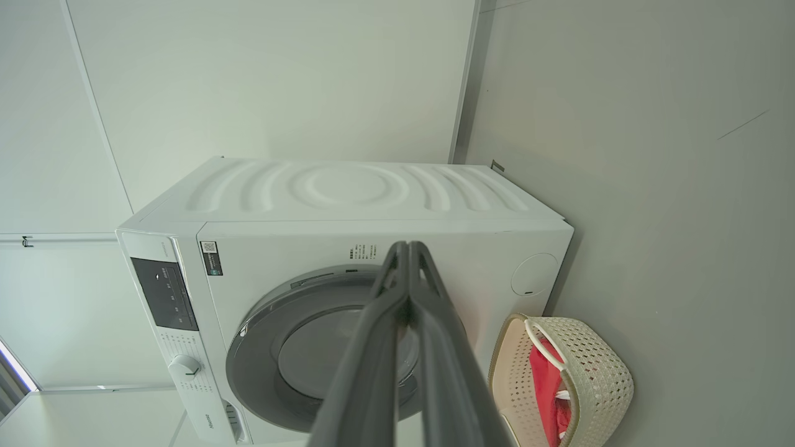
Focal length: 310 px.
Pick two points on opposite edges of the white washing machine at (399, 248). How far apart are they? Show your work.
Physical size ≈ 68.5 cm
Opposite edges: (157, 338), (534, 198)
Size in the image = sqrt((534 - 157)^2 + (338 - 198)^2) = 402 px
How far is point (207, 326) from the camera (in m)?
0.470
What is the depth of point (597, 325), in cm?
49.9
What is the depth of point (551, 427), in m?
0.517
